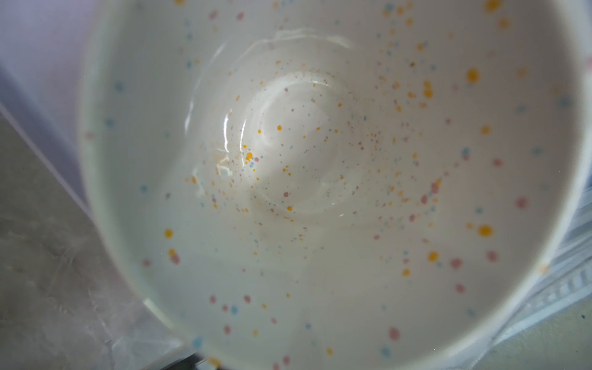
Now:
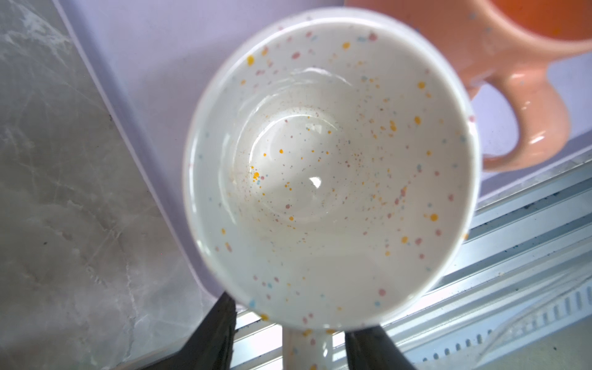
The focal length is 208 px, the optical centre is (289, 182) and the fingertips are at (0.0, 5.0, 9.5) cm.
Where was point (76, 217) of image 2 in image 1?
[22, 249]
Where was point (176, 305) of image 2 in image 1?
[150, 323]
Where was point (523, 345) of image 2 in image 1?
[544, 318]
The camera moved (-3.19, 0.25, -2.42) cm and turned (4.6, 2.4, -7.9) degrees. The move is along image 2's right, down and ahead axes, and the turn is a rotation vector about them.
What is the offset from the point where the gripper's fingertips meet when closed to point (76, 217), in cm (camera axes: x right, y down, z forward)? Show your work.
In image 1: (22, 249)
Lens distortion: small
Without the rotation = (22, 249) rotated by (-4.6, -2.4, 7.9) degrees = (-18, 231)
Parallax in x = -18 - 76 = -94 px
Pixels from centre = -18 - 289 = -307 px
Depth = (focal length × move right - pixels from centre × move ahead) / parallax = (208 × (-3.19) - (-307) × (-2.42)) / (-94) = (-663.52 - 742.94) / (-94) = -1406.46 / (-94) = 15.0 cm
Right of the camera ≈ -15.5 cm
Down from the camera ≈ 2.4 cm
From the fingertips = (right, down, depth) - fingertips = (-15.5, 2.4, 15.0) - (0.0, 5.0, 9.5) = (-15.5, -2.6, 5.5) cm
Is that point where the fingertips would close? no
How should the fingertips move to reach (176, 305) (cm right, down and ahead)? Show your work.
In image 1: (150, 323)
Lens distortion: small
Without the rotation = (150, 323) rotated by (-4.6, -2.4, 7.9) degrees = (107, 330)
Parallax in x = 107 - 176 = -69 px
Pixels from centre = 107 - 289 = -182 px
Depth = (focal length × move right - pixels from centre × move ahead) / parallax = (208 × (-3.19) - (-182) × (-2.42)) / (-69) = (-663.52 - 440.44) / (-69) = -1103.96 / (-69) = 16.0 cm
Right of the camera ≈ -8.8 cm
Down from the camera ≈ 9.0 cm
From the fingertips = (right, down, depth) - fingertips = (-8.8, 9.0, 16.0) - (0.0, 5.0, 9.5) = (-8.8, 4.0, 6.5) cm
Is that point where the fingertips would close? no
